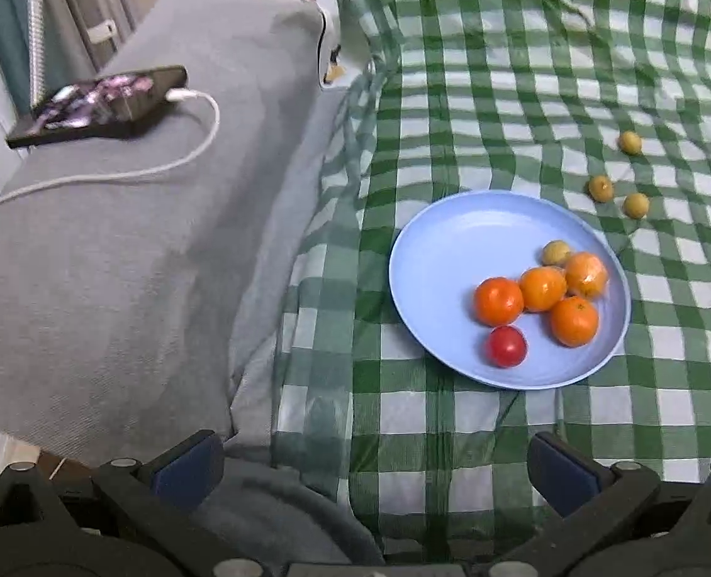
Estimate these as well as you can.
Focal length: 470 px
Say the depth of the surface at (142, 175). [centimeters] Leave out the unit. 26.5
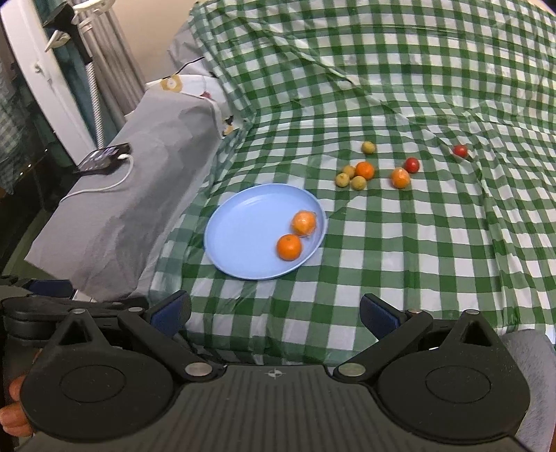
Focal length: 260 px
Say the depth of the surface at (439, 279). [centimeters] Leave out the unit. 31.1
